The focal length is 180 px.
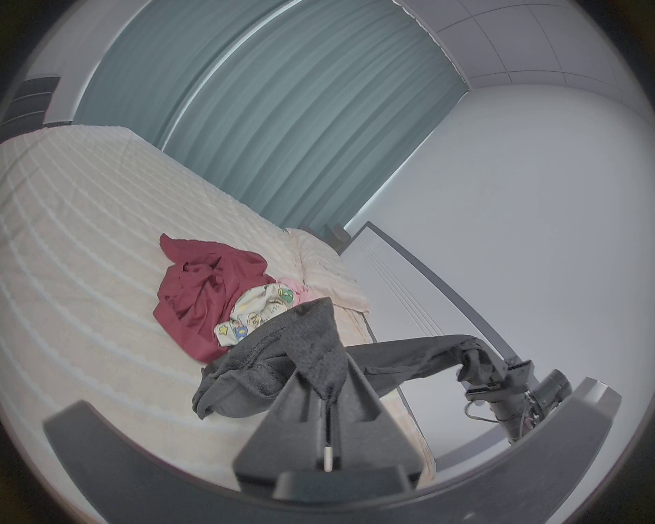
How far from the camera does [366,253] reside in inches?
48.22

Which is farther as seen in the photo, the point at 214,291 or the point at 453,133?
the point at 453,133

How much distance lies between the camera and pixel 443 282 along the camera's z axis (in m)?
0.712

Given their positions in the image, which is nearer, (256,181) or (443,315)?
(443,315)

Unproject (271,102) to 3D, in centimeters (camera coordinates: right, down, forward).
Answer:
(-42.9, -122.8, 104.4)

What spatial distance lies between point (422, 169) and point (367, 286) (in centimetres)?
106.8

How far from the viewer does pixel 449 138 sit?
3.711 ft

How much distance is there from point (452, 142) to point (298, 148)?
128.3cm

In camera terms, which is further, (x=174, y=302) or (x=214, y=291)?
(x=214, y=291)

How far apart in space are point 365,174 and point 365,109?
0.586 metres

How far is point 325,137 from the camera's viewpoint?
4.202 ft

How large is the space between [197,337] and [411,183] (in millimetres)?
1564

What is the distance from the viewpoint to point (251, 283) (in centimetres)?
47.1

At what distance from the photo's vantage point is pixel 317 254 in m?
1.035

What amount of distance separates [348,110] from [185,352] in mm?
1770

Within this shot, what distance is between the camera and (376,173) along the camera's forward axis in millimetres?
1538

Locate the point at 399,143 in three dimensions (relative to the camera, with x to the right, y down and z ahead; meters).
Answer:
(0.695, -1.128, 1.419)

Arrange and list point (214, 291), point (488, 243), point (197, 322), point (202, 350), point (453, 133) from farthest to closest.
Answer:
point (453, 133), point (488, 243), point (214, 291), point (197, 322), point (202, 350)

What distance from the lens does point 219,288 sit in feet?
1.290

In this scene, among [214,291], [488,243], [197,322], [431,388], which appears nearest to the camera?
[197,322]

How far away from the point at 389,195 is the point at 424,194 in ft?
1.214

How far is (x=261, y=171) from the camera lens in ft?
4.313

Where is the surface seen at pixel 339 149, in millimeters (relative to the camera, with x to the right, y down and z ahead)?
(105, -963, 1357)
